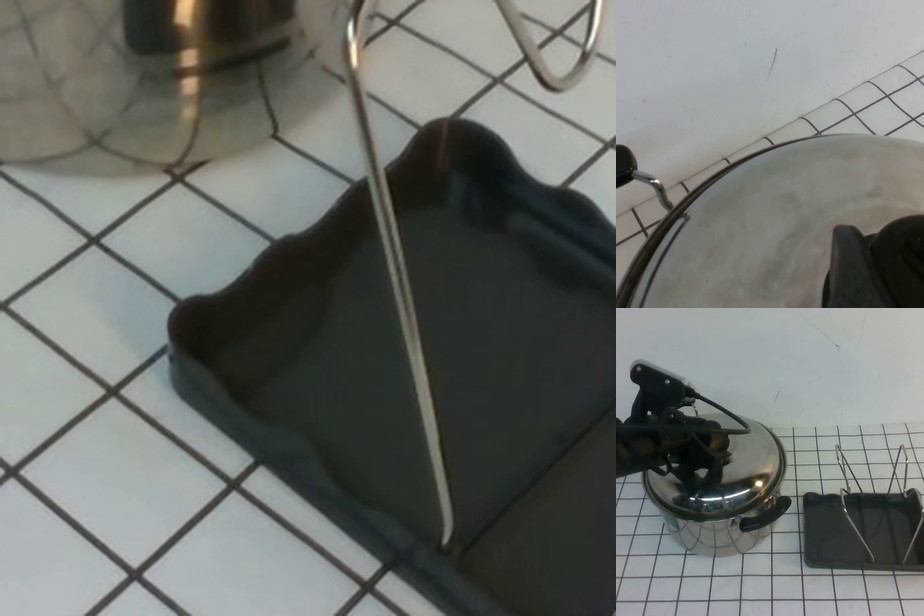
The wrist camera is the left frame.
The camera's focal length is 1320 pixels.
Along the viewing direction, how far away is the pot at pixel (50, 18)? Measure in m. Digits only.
0.39
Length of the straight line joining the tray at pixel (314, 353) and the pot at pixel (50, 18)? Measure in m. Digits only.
0.12
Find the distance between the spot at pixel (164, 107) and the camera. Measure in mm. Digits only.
428
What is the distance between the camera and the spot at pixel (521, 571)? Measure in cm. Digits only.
36
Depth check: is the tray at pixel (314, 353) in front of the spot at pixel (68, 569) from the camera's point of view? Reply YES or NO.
NO
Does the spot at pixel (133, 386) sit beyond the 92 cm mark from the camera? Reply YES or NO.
NO
